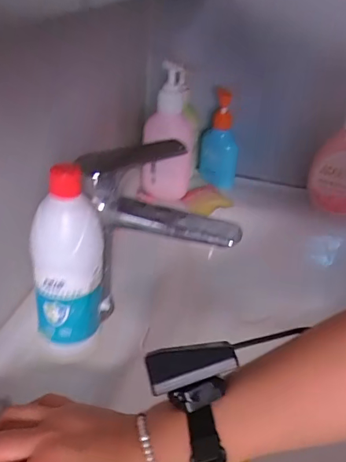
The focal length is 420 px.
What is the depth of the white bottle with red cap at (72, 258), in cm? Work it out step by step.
Endpoints: (67, 162), (67, 354)
Real size ≈ 17.7 cm
Apparent size = 354 − 162 = 192 px
Distance = focal length × real size / apparent size = 420 × 17.7 / 192 = 38.7 cm
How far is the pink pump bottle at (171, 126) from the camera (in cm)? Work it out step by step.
Endpoints: (173, 62), (165, 201)
Real size ≈ 23.3 cm
Apparent size = √((173 − 165)² + (201 − 62)²) = 139 px
Distance = focal length × real size / apparent size = 420 × 23.3 / 139 = 70.4 cm
